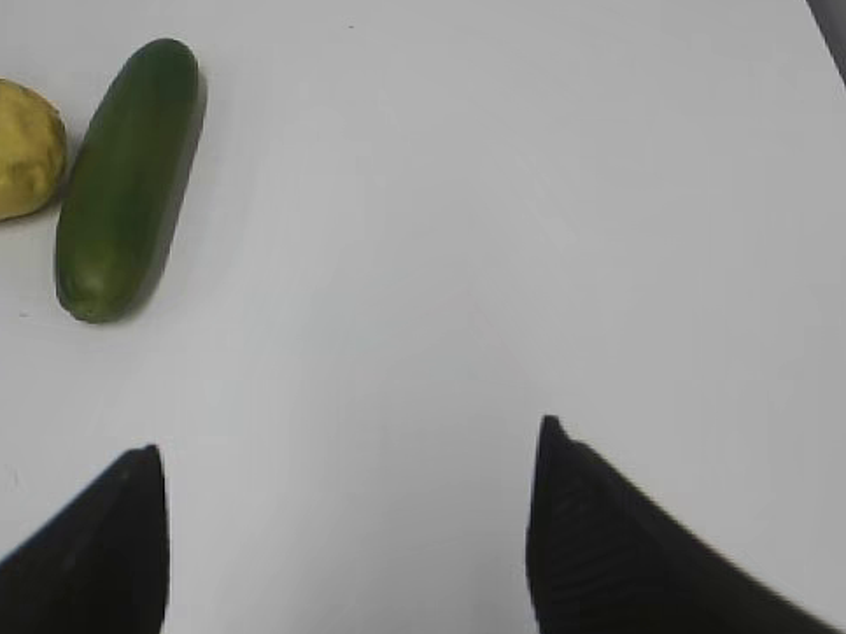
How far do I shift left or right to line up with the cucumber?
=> left: 3.8 inches
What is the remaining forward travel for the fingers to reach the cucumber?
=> roughly 11.5 inches
